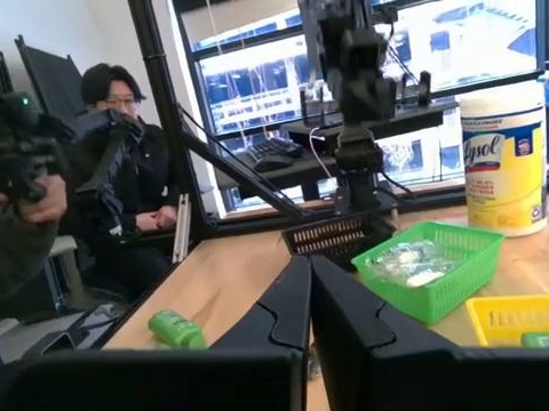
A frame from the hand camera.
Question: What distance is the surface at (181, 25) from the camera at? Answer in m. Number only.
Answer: 3.480

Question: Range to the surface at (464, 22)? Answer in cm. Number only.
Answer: 321.3

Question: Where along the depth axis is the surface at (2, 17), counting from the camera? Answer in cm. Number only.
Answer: 239.2

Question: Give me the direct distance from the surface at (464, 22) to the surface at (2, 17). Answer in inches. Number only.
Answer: 138.6

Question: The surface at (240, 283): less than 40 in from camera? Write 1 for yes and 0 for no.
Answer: 1

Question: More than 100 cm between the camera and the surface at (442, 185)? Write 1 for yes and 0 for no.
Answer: 0

